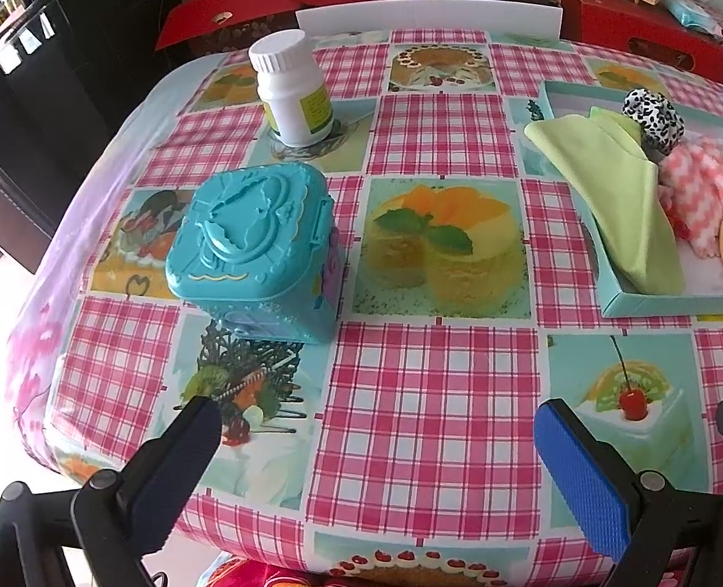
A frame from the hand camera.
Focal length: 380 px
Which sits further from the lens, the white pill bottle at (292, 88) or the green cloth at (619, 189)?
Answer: The white pill bottle
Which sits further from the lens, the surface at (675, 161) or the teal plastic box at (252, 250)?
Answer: The surface at (675, 161)
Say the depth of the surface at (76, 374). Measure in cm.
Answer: 24.6cm
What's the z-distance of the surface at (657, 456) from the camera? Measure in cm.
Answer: 15.4cm
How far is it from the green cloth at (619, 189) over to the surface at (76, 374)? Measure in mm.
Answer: 441mm
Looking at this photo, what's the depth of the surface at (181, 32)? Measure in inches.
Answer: 20.5in
